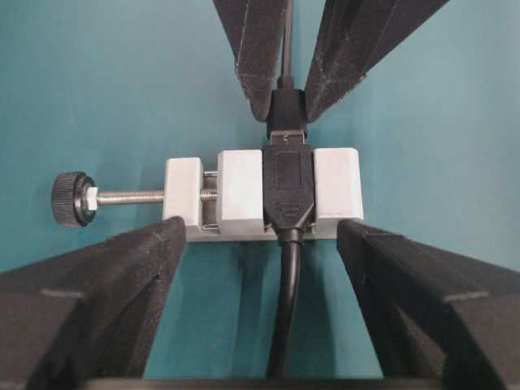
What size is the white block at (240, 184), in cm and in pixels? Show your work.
True size ~ 2.8 cm
Endpoints: (240, 150), (240, 236)
Size in the image = 236 - 150 = 86 px
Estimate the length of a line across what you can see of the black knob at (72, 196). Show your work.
True size ~ 1.8 cm
Endpoints: (72, 172), (74, 226)
Size in the image = sqrt((74 - 72)**2 + (226 - 172)**2) = 54 px
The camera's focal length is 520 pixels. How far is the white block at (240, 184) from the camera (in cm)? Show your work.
Distance from the camera = focal length * true size / size in the image = 520 * 2.8 / 86 = 16.9 cm
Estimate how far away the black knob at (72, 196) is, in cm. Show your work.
Distance from the camera = focal length * true size / size in the image = 520 * 1.8 / 54 = 17.3 cm
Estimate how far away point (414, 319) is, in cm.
11.6
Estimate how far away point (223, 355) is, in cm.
17.1
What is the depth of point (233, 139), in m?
0.203
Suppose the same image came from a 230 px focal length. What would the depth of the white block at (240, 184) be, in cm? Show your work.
Distance from the camera = focal length * true size / size in the image = 230 * 2.8 / 86 = 7.5 cm
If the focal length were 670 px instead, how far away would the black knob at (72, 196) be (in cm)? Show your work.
Distance from the camera = focal length * true size / size in the image = 670 * 1.8 / 54 = 22.3 cm
